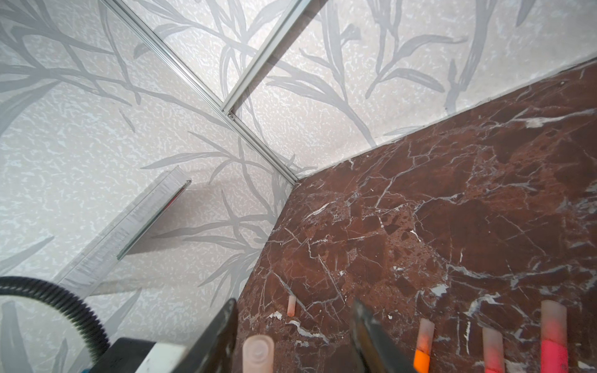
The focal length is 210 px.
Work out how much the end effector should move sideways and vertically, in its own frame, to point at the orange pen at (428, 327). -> 176 mm right, 178 mm down
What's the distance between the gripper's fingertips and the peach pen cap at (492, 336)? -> ~265 mm
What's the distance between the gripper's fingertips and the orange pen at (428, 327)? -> ~269 mm
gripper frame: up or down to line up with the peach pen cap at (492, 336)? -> down
